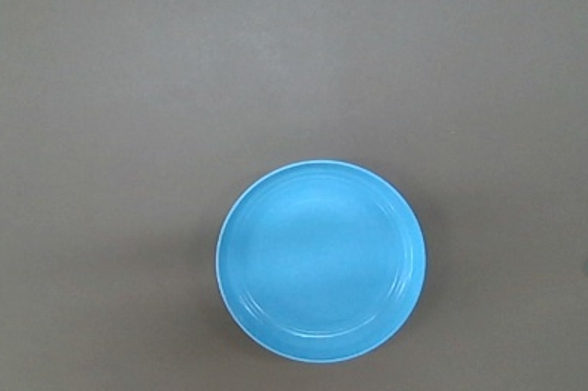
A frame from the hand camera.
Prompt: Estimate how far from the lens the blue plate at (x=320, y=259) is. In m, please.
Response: 0.569 m

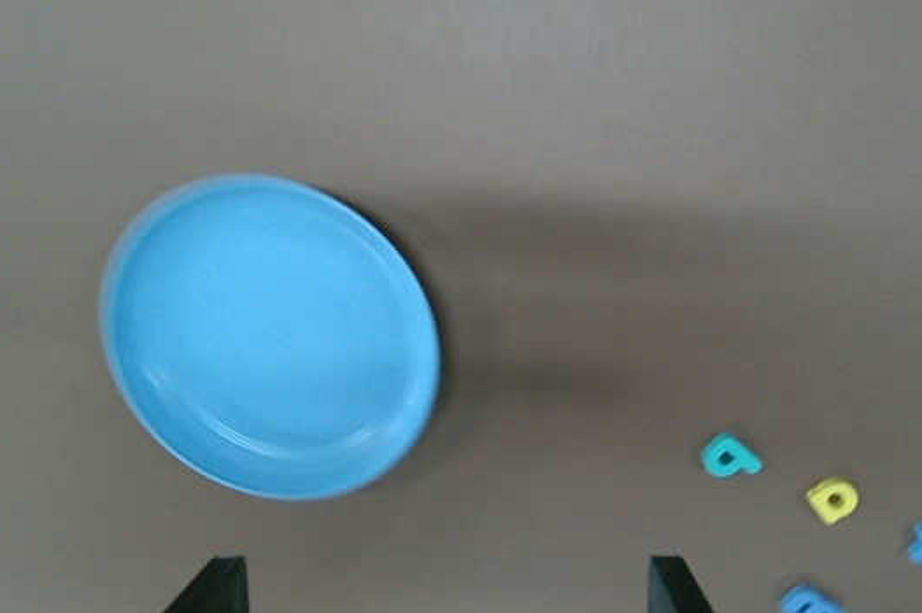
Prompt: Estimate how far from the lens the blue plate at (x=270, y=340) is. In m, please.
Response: 0.413 m

